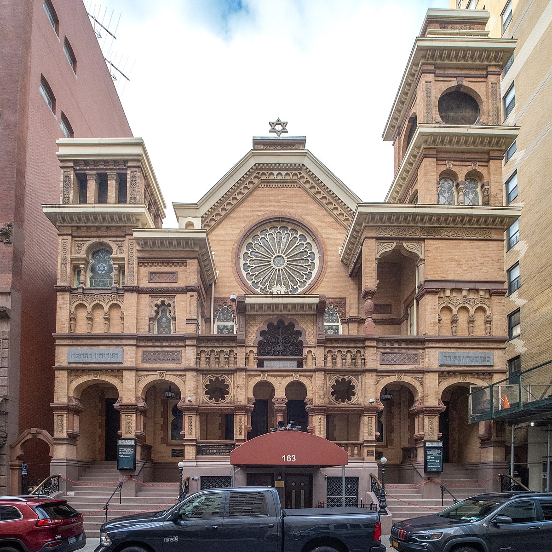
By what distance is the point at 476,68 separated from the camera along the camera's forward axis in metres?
29.4

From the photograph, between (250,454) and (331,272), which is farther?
(331,272)

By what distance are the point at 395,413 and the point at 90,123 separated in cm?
2621

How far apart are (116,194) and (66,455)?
10900 mm

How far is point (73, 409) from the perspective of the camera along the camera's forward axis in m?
26.1

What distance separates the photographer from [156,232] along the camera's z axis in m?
27.0

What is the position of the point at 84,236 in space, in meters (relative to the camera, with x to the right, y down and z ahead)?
(-8.07, -1.68, 27.64)

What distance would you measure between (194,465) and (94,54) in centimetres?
3049

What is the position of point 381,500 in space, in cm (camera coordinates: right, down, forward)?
(327, 698, 2038)

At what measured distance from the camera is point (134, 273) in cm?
2722

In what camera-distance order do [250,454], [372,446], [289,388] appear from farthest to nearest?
[289,388] > [372,446] > [250,454]

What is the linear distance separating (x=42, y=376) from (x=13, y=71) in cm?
1363

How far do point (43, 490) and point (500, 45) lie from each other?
2615 centimetres

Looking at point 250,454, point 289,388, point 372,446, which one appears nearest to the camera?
point 250,454

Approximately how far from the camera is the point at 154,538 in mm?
12914

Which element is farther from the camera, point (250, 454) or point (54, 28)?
point (54, 28)

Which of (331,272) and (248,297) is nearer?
(248,297)

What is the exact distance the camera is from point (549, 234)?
3088cm

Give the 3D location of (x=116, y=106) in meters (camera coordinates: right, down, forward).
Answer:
(-12.12, -12.88, 49.62)

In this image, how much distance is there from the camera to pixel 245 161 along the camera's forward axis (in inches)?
1341

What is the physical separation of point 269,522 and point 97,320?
52.2 feet

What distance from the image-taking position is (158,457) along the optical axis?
2939 cm

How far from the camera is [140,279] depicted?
27.3 metres
